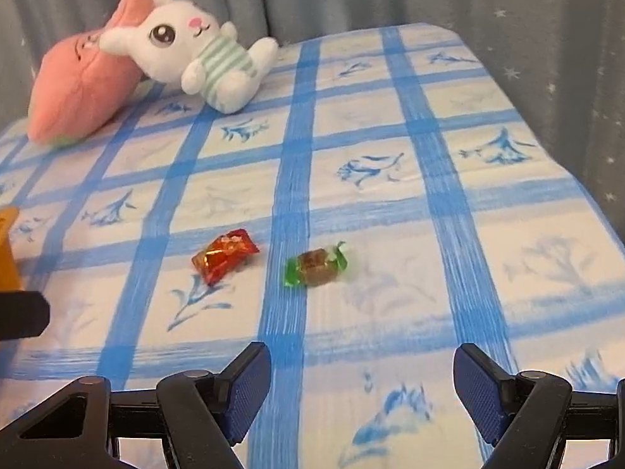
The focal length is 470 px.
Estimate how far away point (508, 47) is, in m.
0.748
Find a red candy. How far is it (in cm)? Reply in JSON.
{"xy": [230, 248], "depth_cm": 31.8}
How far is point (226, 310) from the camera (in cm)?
29.9
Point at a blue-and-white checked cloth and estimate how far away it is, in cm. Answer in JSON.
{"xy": [381, 142], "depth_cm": 41.7}
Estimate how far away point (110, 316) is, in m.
0.306
